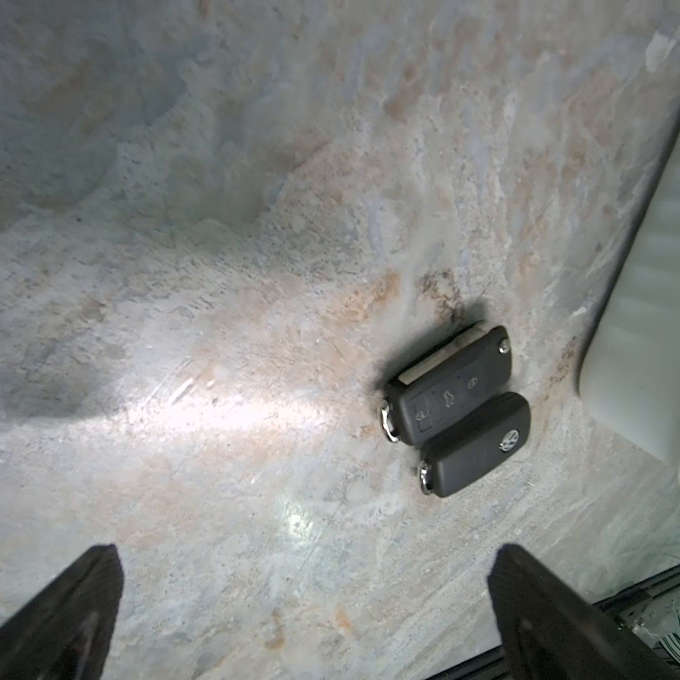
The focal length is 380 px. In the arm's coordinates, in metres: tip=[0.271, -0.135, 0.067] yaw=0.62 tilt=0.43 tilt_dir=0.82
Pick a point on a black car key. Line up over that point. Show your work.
Black car key: at (473, 447)
Where the gripper would land: (239, 430)
Gap right in the image ≈ 0.110 m
Gap up in the image ≈ -0.030 m
Image right, in the arm's axes = (cos(yaw), sin(yaw)) = (cos(0.62), sin(0.62)) = (0.814, 0.581)
Image up, in the arm's axes = (-sin(yaw), cos(yaw)) = (-0.581, 0.814)
Move = gap right × image right + gap up × image up = 0.110 × (0.814, 0.581) + (-0.030) × (-0.581, 0.814) = (0.107, 0.039) m
New position = tip + move = (0.271, -0.135) + (0.107, 0.039) = (0.378, -0.096) m
Length of the move = √(0.107² + 0.039²) = 0.114 m
Lined up already (within 0.02 m)? 0.114 ≥ 0.02, so no
